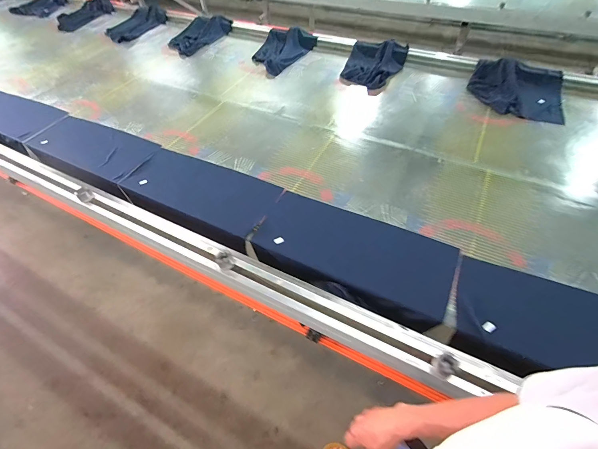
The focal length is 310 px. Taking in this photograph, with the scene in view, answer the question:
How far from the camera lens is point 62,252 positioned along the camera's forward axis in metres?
1.797

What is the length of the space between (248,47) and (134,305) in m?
1.392

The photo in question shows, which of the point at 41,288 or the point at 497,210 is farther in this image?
the point at 41,288

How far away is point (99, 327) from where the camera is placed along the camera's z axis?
147.2 cm

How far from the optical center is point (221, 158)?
3.348 ft

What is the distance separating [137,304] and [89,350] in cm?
26.9

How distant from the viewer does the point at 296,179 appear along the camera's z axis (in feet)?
3.108

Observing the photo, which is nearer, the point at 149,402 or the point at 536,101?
the point at 536,101

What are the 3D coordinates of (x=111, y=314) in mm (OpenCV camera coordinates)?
(-918, 443, 1507)

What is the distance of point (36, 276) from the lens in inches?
66.80

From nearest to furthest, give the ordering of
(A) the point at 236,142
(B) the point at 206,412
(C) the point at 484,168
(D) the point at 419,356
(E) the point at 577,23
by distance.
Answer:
(D) the point at 419,356 → (C) the point at 484,168 → (A) the point at 236,142 → (B) the point at 206,412 → (E) the point at 577,23

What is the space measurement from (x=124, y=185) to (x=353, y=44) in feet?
3.855

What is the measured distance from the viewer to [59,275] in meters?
1.701

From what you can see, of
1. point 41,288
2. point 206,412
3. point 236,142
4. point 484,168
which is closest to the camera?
point 484,168

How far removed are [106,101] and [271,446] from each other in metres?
1.526

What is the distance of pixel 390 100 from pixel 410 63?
309 mm

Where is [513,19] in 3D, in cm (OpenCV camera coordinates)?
(106.9, -102.1, 153.5)

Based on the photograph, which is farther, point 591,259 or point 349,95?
point 349,95

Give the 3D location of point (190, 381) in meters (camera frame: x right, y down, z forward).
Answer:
(-0.458, 0.659, 1.297)

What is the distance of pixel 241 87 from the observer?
1300 mm

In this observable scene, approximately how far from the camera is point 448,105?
111.9 cm

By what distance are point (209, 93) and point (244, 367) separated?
1160 millimetres

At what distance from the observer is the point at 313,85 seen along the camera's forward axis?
1.317 m
